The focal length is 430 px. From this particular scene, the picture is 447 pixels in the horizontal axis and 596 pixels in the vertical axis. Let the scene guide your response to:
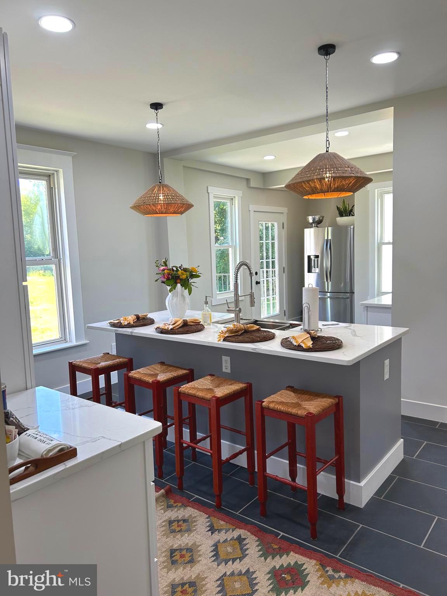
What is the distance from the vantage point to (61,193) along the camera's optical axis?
13.9 ft

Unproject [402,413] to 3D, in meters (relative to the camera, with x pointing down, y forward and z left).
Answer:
(0.98, 3.67, -1.53)

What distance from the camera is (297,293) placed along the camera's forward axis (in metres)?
7.94

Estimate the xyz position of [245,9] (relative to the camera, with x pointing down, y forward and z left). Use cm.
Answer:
(-143, 212, -11)

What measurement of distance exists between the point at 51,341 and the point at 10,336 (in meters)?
2.74

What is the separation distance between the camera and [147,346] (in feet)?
11.3

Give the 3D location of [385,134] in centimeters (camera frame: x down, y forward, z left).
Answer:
(-180, 473, -179)

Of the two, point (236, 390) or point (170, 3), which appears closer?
point (170, 3)

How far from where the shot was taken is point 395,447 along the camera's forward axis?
2.79 metres

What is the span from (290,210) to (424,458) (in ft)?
18.0

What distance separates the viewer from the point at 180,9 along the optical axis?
210 cm

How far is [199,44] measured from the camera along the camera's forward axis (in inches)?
97.0

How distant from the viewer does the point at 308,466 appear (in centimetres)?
210

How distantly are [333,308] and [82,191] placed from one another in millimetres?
4082

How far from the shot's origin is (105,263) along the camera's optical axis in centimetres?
469

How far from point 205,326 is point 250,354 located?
1.87 ft

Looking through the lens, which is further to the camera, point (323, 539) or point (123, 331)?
point (123, 331)

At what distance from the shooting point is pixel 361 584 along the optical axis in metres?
1.80

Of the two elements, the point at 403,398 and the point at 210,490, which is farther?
the point at 403,398

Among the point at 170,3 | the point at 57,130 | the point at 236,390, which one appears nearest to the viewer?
the point at 170,3

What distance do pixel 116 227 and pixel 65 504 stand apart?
3.89 m

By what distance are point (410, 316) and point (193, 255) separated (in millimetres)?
3039

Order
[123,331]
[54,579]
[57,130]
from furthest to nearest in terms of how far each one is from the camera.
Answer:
1. [57,130]
2. [123,331]
3. [54,579]
